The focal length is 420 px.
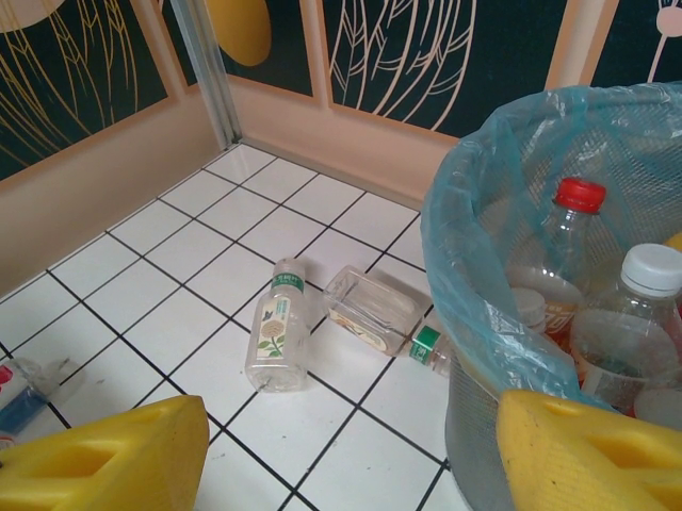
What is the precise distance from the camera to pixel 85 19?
1.991ft

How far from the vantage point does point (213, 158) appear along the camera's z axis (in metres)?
0.842

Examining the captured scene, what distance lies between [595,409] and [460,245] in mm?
122

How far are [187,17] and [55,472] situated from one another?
2.643ft

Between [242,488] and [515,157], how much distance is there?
368mm

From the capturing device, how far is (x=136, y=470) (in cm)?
6.4

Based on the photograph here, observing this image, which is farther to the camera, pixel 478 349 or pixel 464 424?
pixel 464 424

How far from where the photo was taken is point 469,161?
0.765 ft

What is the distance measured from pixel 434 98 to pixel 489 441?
44.0 centimetres

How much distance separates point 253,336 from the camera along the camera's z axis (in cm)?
44.6

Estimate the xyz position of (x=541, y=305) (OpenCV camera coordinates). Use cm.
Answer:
(12.5, 2.8, 26.0)

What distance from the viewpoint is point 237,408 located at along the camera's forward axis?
44.8cm

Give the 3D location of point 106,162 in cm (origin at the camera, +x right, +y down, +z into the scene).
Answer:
(-39.8, -16.6, 70.8)

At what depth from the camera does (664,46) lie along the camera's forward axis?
1.219 feet

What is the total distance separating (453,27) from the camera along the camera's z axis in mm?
475

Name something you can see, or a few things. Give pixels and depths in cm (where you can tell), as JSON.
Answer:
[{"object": "red-capped bottle", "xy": [570, 235], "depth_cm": 31.5}, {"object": "squarish clear bottle", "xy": [373, 309]}, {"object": "white-capped bottle", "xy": [645, 293], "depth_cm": 24.9}, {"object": "round clear bottle", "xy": [279, 335]}]

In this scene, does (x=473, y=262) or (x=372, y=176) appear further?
(x=372, y=176)

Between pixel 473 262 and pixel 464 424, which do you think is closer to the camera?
pixel 473 262
